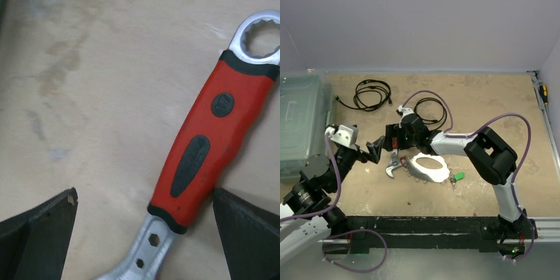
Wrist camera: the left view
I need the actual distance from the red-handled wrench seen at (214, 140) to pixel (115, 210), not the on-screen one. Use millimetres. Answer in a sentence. That's roughly 98 millimetres.
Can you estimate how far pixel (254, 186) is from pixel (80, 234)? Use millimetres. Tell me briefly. About 144 millimetres apart.
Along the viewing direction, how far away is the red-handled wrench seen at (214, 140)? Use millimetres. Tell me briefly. Estimated at 139 millimetres.
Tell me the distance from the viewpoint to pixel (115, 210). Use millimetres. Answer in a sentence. It's roughly 194 millimetres from the lens.
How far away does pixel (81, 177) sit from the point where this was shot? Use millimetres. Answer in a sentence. Its depth is about 212 millimetres.
